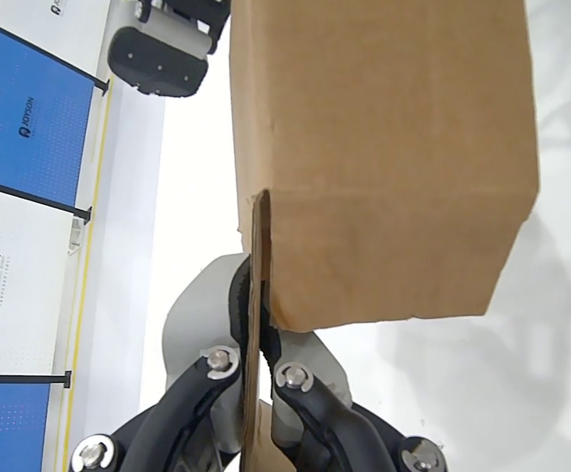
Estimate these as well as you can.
Distance, pixel (136, 127) to pixel (47, 384)? Answer in cm. No need to be exact. 195cm
distance camera pixel (478, 85)
Answer in cm. No need to be exact. 10cm
What is the distance between pixel (478, 85) and pixel (309, 165), measured point to point? Answer in cm. No need to be exact. 5cm
Please determine whether pixel (76, 3) is closer to the camera than pixel (157, 4). no
Need depth of pixel (309, 165) from the camera. Answer in cm. No need to be exact. 10cm
